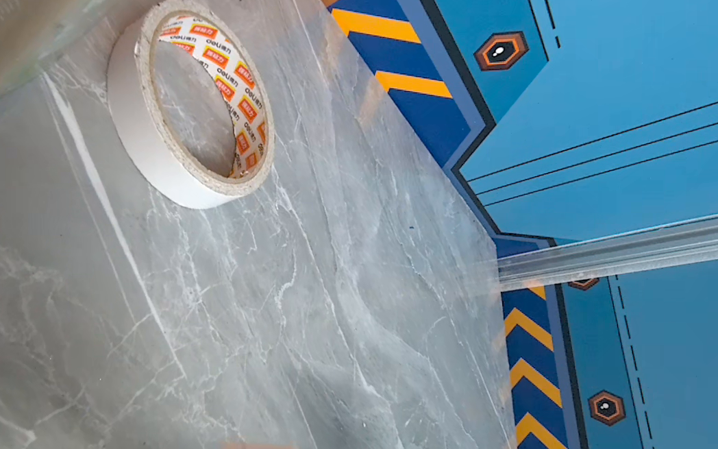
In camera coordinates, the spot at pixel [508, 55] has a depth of 49.4cm.
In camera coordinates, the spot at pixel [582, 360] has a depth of 78.4cm.
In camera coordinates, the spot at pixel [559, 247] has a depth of 83.9cm.
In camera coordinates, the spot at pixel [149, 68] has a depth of 19.3cm.
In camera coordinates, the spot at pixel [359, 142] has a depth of 42.7cm.
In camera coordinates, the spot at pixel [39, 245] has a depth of 15.3cm.
